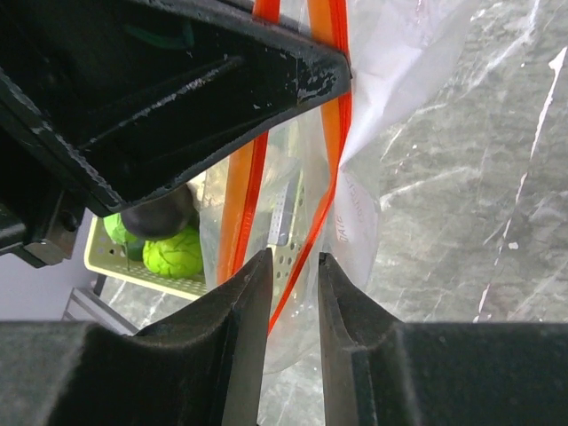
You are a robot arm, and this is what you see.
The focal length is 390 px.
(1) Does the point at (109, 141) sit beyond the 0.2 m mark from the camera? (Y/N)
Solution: N.
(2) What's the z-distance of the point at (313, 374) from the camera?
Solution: 0.384 m.
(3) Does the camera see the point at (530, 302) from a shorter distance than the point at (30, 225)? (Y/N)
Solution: N.
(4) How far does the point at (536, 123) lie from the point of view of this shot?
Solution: 0.312 m.
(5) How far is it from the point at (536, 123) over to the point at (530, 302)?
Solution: 0.149 m.
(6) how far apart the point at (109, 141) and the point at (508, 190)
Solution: 0.317 m.
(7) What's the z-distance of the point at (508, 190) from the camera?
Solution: 0.315 m.
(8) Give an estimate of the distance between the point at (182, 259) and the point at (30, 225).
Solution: 0.351 m.
